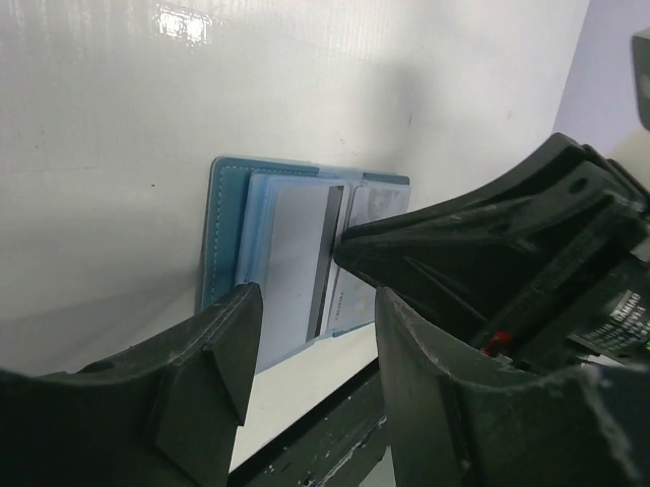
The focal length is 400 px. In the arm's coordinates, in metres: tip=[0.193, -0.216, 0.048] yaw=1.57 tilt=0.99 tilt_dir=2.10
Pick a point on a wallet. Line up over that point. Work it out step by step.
Wallet: pixel (278, 215)
Spot straight below the gripper: (247, 259)
Error right in the picture ≈ 0.018 m
Error up in the picture ≈ 0.015 m
Picture right, in the arm's axes = (cos(yaw), sin(yaw)) = (cos(1.57), sin(1.57)) = (0.001, 1.000)
Picture up, in the arm's axes = (-sin(yaw), cos(yaw)) = (-1.000, 0.001)
Move = error right × picture right + error up × picture up = 0.018 × (0.001, 1.000) + 0.015 × (-1.000, 0.001) = (-0.015, 0.018) m
New position = tip + move = (0.193, -0.216) + (-0.015, 0.018) = (0.178, -0.198) m
Length of the move = √((-0.015)² + 0.018²) = 0.023 m
Lined up before the move (within 0.02 m)? 0.023 ≥ 0.02, so no
